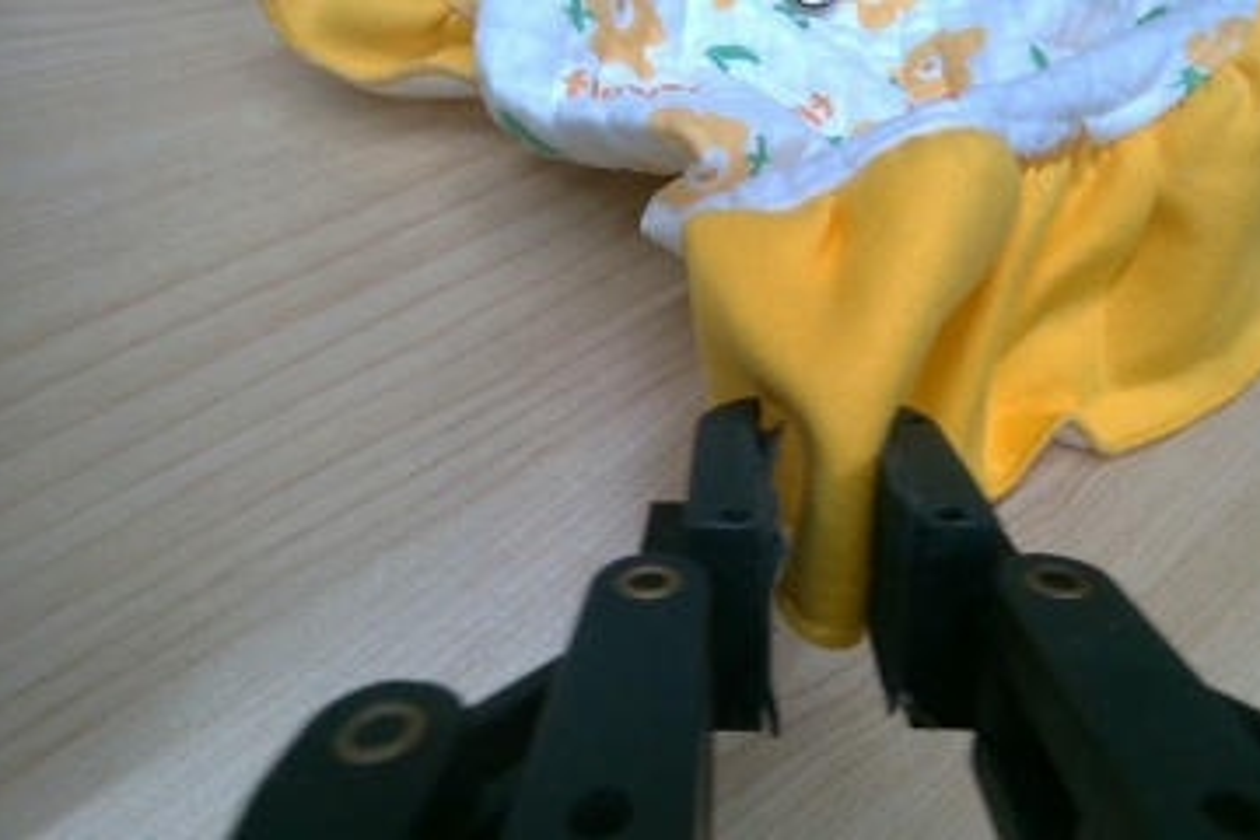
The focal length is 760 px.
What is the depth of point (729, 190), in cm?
12.7
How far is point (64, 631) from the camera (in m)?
0.123
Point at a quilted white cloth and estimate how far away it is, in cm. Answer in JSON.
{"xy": [600, 68], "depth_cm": 17.0}
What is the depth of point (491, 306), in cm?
16.4
